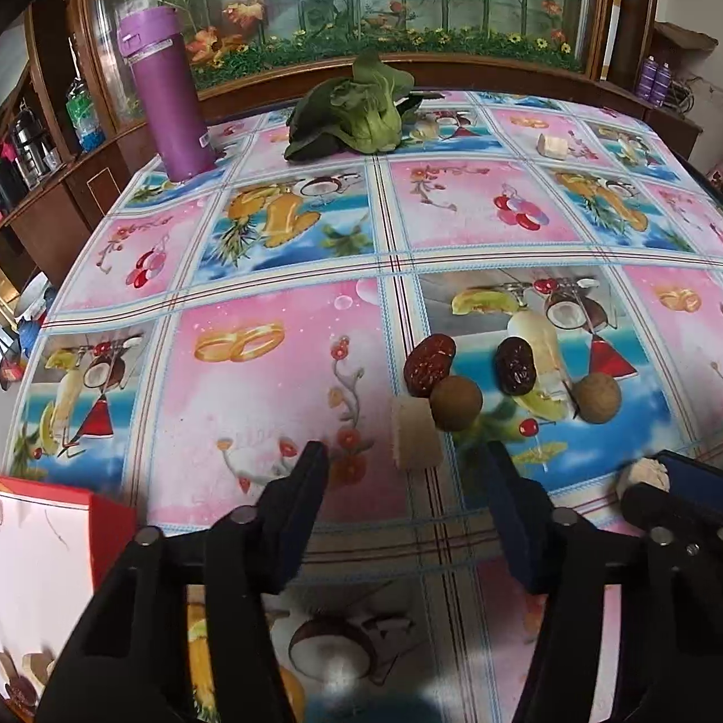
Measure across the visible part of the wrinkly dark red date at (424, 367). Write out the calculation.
Real span ≈ 3.0 cm
Endpoints: (407, 388), (451, 338)
Apparent span = √((451 − 407)² + (388 − 338)²) = 67 px
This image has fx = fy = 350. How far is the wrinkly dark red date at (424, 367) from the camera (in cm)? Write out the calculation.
Distance from the camera = focal length × real span / apparent span = 350 × 3.0 / 67 = 15.7 cm
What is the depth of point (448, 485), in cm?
13.0
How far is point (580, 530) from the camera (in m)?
0.07
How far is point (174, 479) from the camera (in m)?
0.13
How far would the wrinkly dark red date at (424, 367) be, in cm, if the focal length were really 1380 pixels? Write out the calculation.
Distance from the camera = focal length × real span / apparent span = 1380 × 3.0 / 67 = 61.8 cm
